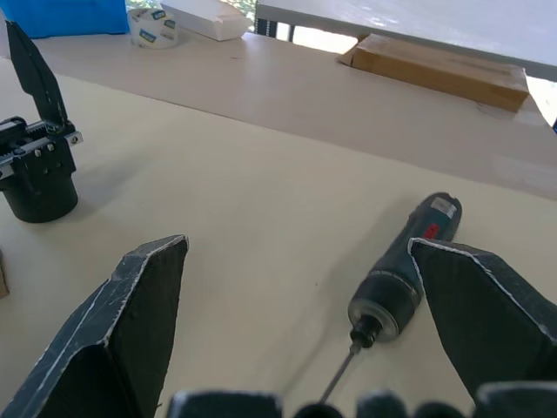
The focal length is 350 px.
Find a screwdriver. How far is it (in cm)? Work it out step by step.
Pixel: (384, 304)
Edges: (361, 283), (412, 316)
Size in pixels = sqrt((412 - 361)**2 + (316 - 283)**2) = 61 px
True size ~ 3.5 cm
Depth = focal length * true size / size in pixels = 350 * 3.5 / 61 = 20.1 cm
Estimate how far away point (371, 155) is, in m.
0.386
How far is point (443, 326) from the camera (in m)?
0.087
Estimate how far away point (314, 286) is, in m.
0.248
